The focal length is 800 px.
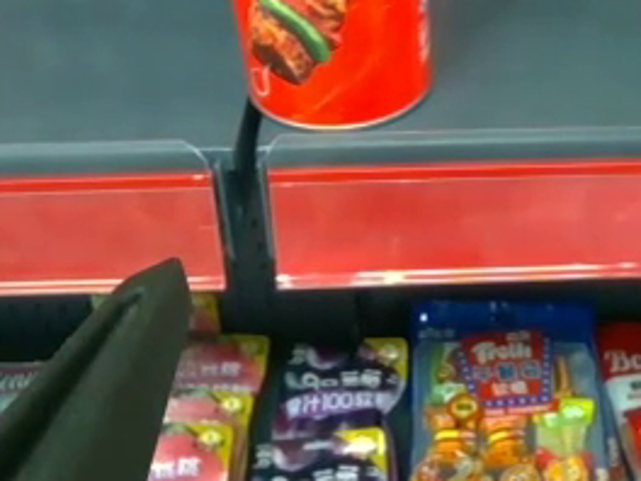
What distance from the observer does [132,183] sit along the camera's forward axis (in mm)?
260

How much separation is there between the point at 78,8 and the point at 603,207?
0.732 ft

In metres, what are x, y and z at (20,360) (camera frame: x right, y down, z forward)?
(-0.266, 0.110, 0.755)

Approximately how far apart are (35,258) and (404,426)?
1.332 feet

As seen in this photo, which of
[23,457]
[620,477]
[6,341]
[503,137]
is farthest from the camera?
[6,341]

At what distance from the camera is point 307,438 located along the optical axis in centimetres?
62.3

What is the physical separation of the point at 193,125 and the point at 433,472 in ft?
1.252

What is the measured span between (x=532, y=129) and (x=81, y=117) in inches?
5.79

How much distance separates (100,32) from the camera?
326mm

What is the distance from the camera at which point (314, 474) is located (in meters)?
0.598

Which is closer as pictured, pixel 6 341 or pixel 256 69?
pixel 256 69

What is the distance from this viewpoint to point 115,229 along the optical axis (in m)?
0.264

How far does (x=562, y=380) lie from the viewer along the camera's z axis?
61.3 centimetres

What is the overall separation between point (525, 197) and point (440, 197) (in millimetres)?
26

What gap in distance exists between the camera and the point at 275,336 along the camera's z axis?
714mm

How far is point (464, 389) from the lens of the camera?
61.5 cm

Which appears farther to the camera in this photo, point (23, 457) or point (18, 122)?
point (18, 122)

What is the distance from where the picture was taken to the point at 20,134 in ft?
0.904

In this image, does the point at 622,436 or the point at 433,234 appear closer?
the point at 433,234

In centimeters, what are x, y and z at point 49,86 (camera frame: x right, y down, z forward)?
(-9.2, -5.2, 29.8)

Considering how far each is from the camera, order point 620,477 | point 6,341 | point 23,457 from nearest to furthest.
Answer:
point 23,457, point 620,477, point 6,341

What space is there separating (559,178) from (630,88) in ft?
0.176

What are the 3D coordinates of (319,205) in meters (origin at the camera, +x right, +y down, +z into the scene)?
(0.000, -0.010, 0.251)
